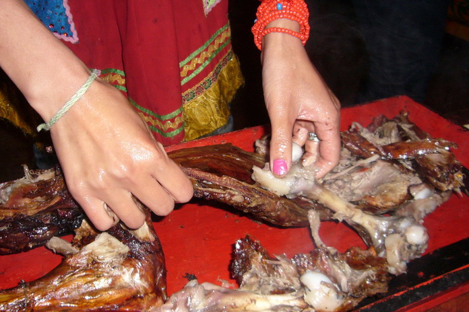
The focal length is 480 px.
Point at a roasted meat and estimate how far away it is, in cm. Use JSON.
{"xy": [275, 293], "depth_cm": 47.2}
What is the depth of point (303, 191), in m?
0.541
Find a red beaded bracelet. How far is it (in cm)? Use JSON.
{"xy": [280, 11], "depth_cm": 49.4}
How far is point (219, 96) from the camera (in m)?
0.619
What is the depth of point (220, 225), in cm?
58.7
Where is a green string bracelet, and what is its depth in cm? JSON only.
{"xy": [70, 102], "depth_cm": 35.0}
